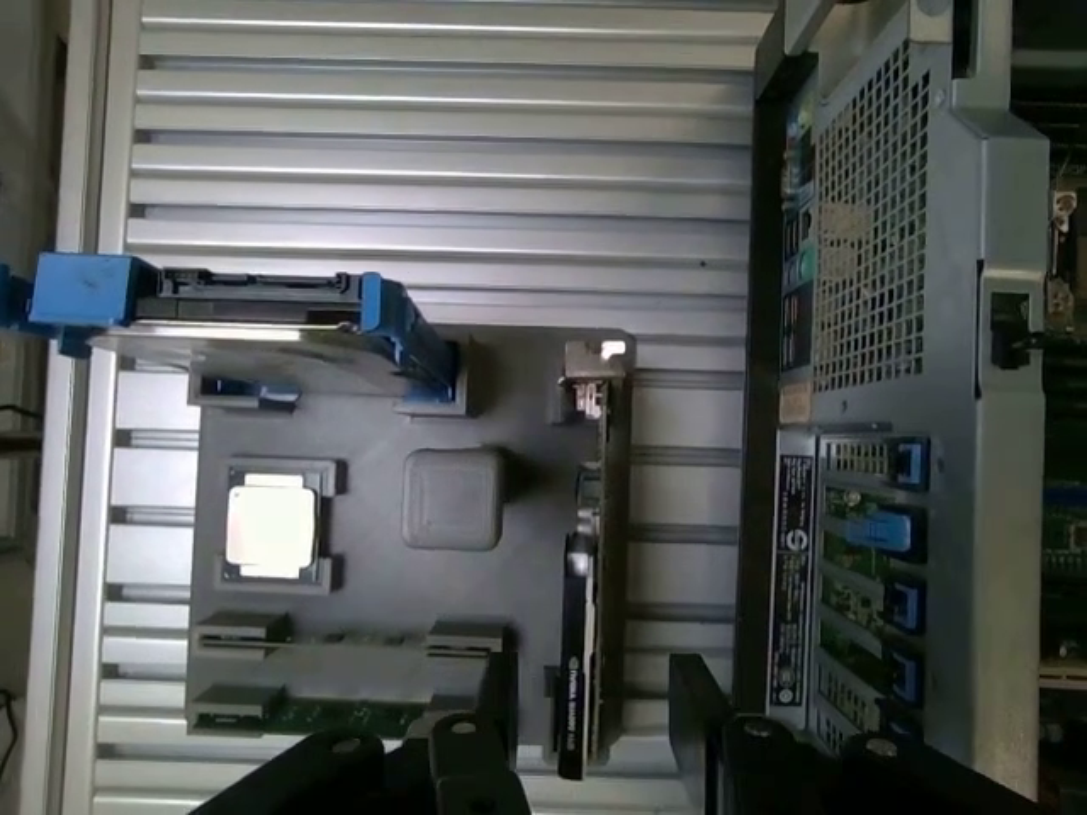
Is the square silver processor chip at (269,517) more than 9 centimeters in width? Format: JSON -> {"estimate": false}
